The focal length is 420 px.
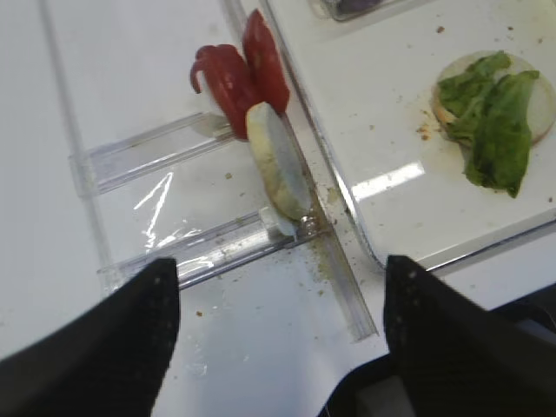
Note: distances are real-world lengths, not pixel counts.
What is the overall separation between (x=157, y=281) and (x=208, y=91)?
0.242m

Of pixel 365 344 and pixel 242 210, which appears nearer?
pixel 365 344

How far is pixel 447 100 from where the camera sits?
1.104ft

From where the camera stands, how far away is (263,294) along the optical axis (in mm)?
328

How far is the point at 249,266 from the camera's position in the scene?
334 mm

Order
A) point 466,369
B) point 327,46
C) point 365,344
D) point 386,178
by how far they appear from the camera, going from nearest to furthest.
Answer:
point 466,369
point 365,344
point 386,178
point 327,46

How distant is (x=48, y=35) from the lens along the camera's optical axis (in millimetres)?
408

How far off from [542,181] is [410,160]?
0.102 meters

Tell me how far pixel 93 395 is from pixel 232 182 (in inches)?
11.31

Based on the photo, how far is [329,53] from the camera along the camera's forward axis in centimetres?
38.0

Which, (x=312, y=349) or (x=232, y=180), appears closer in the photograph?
(x=312, y=349)

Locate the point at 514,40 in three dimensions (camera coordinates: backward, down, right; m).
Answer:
(-0.371, -0.128, 0.204)

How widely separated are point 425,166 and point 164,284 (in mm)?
283

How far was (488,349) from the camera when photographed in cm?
7.1

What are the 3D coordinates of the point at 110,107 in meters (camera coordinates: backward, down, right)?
(-0.381, -0.072, -0.150)

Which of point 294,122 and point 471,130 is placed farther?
point 294,122

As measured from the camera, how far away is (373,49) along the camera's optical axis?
378 mm

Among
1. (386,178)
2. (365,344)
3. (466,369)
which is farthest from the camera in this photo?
(386,178)

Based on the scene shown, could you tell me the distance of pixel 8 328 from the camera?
1.090 ft

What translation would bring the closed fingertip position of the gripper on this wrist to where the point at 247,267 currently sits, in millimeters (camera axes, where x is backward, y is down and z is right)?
(-213, 34, -26)

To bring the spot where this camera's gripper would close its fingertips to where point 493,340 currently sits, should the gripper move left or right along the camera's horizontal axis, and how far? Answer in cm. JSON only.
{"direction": "right", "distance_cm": 3.6}

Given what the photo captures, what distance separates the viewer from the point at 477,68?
1.113 feet

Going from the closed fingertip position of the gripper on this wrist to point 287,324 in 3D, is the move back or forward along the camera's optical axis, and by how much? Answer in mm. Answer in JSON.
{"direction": "forward", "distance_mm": 200}

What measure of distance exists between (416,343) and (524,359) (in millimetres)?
32

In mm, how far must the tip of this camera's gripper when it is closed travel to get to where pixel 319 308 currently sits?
213

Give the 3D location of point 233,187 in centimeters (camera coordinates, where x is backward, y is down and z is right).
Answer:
(-35.3, -0.1, -3.8)

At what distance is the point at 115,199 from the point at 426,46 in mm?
297
